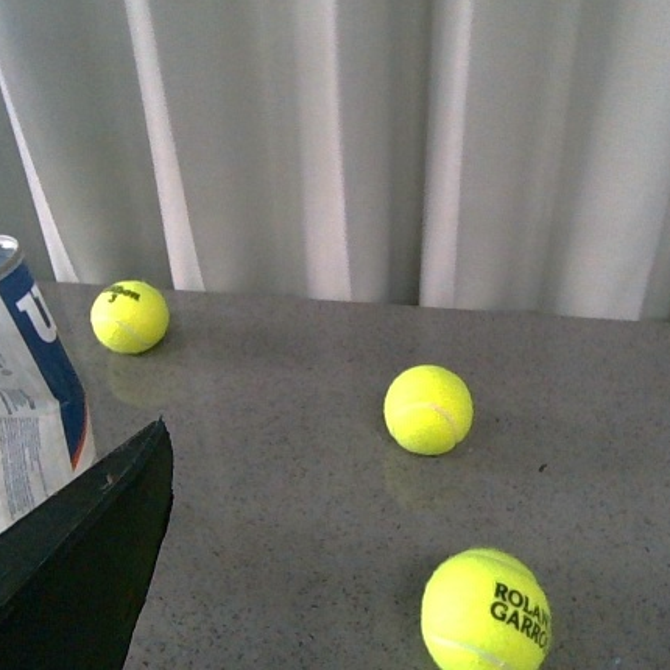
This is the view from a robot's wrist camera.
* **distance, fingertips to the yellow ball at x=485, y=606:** 0.243 m
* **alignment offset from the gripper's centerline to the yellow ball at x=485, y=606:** right: 0.048 m, then down: 0.211 m
